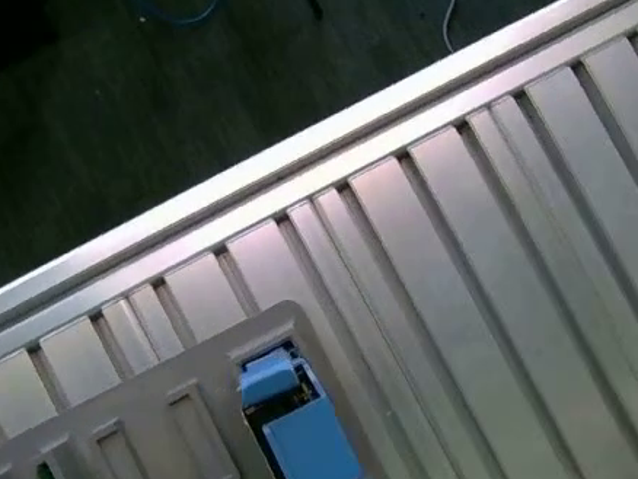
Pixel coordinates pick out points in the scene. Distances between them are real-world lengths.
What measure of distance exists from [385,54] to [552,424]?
101.3 centimetres

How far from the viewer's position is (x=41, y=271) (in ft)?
1.02

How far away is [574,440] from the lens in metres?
0.32

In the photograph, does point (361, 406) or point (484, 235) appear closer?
point (361, 406)

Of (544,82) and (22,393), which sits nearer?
(22,393)

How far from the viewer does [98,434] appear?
285 mm

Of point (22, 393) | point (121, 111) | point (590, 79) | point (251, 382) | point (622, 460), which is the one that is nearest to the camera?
point (251, 382)

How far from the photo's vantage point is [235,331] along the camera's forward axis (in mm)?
310

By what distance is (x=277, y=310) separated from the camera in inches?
12.32

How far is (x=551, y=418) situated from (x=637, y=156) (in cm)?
16.0

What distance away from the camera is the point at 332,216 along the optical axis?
32.9 centimetres

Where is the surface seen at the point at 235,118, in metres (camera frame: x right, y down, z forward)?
(-0.169, -0.241, 1.169)

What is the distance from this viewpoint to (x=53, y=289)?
0.31 m

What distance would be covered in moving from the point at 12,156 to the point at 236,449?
1.04 meters

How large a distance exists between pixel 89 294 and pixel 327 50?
0.99m

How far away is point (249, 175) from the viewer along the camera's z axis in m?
0.33

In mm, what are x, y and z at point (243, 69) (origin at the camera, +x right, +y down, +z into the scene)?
(-153, -343, 1185)

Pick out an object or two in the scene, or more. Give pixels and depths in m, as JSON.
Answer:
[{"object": "disk", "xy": [303, 444], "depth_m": 0.160}]
